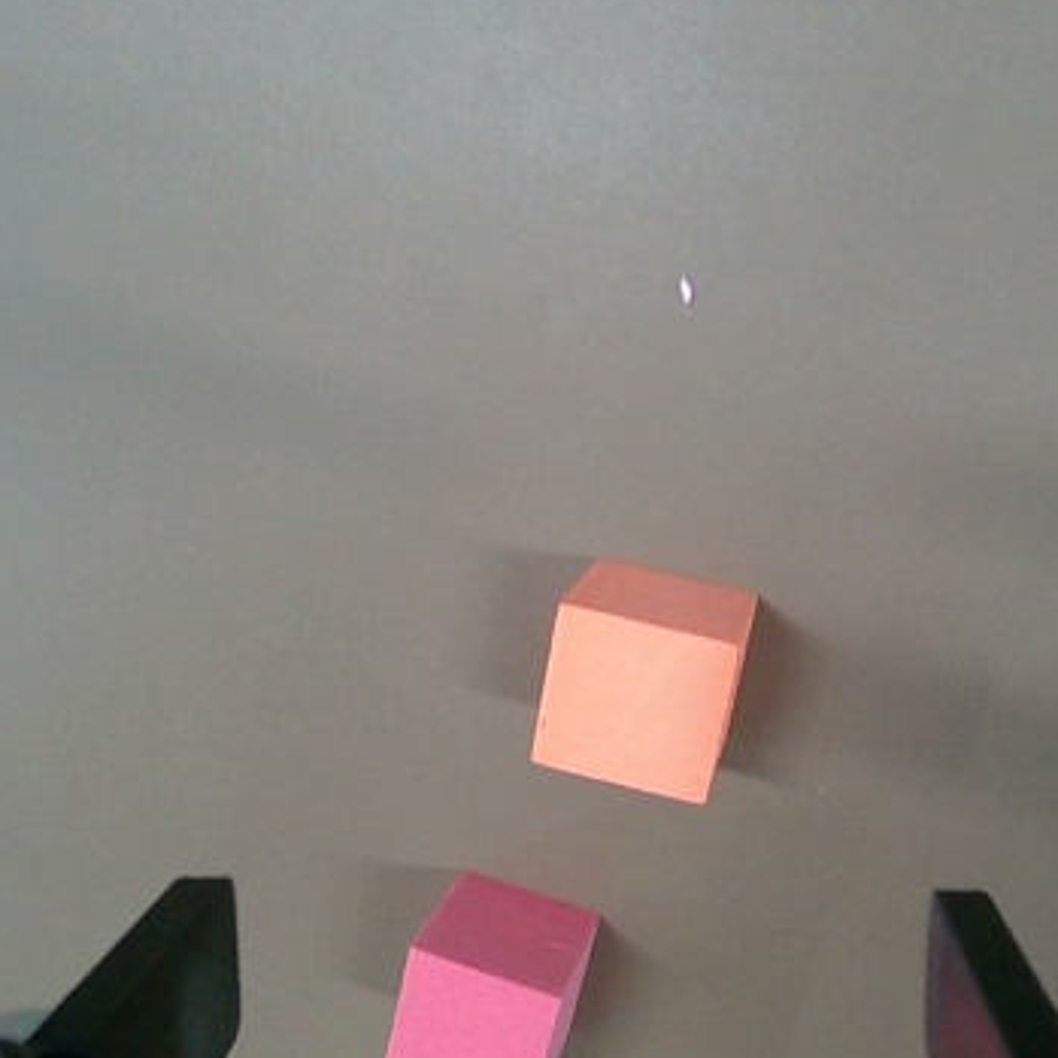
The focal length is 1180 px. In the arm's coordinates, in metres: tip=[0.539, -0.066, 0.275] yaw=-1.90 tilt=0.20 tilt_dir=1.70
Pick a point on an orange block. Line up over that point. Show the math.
Orange block: pixel (641, 677)
Spot straight below the gripper: (764, 539)
Gap right in the picture ≈ -0.036 m
Gap up in the picture ≈ -0.036 m
Picture right, in the arm's axes = (cos(yaw), sin(yaw)) = (cos(-1.90), sin(-1.90)) = (-0.323, -0.946)
Picture up, in the arm's axes = (-sin(yaw), cos(yaw)) = (0.946, -0.323)
Move = gap right × picture right + gap up × picture up = -0.036 × (-0.323, -0.946) + (-0.036) × (0.946, -0.323) = (-0.022, 0.046) m
Target = tip + move = (0.539, -0.066) + (-0.022, 0.046) = (0.517, -0.020) m
Distance to move = √((-0.022)² + 0.046²) = 0.051 m
Lined up already (within 0.02 m)? 0.051 ≥ 0.02, so no
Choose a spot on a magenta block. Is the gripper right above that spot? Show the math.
Magenta block: pixel (489, 995)
Spot straight below the gripper: (764, 539)
Gap right in the picture ≈ -0.098 m
Gap up in the picture ≈ -0.164 m
Picture right, in the arm's axes = (cos(yaw), sin(yaw)) = (cos(-1.90), sin(-1.90)) = (-0.323, -0.946)
Picture up, in the arm's axes = (-sin(yaw), cos(yaw)) = (0.946, -0.323)
Move = gap right × picture right + gap up × picture up = -0.098 × (-0.323, -0.946) + (-0.164) × (0.946, -0.323) = (-0.123, 0.146) m
Target = tip + move = (0.539, -0.066) + (-0.123, 0.146) = (0.416, 0.080) m
Distance to move = √((-0.123)² + 0.146²) = 0.191 m
Lined up (within 0.02 m)? 0.191 ≥ 0.02, so no
